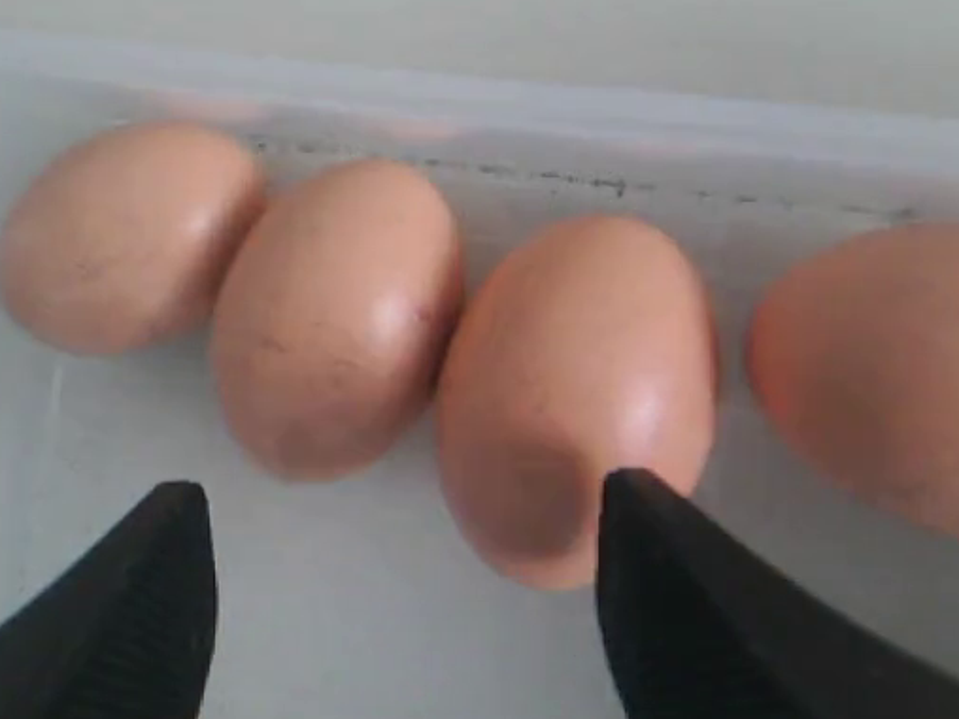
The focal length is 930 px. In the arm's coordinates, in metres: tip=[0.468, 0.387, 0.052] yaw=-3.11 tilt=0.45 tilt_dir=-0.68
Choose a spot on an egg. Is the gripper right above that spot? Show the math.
Egg: pixel (580, 365)
Going straight down, the gripper lands at: (453, 495)
Gap right in the image ≈ 0.019 m
Gap up in the image ≈ 0.022 m
Image right, in the arm's axes = (cos(yaw), sin(yaw)) = (cos(-3.11), sin(-3.11)) = (-1.000, -0.032)
Image up, in the arm's axes = (-sin(yaw), cos(yaw)) = (0.032, -1.000)
Move = gap right · image right + gap up · image up = 0.019 · (-1.000, -0.032) + 0.022 · (0.032, -1.000) = (-0.018, -0.023) m
Target = tip + move = (0.468, 0.387) + (-0.018, -0.023) = (0.450, 0.364) m
Length of the move = √((-0.018)² + (-0.023)²) = 0.029 m
Lined up (within 0.02 m)? 0.029 ≥ 0.02, so no
